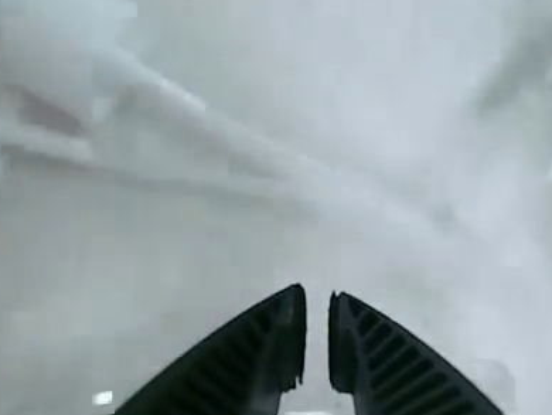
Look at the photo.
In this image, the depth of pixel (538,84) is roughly 15.3 cm.
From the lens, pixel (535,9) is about 15.0 cm away.
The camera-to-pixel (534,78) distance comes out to 15.3 cm.
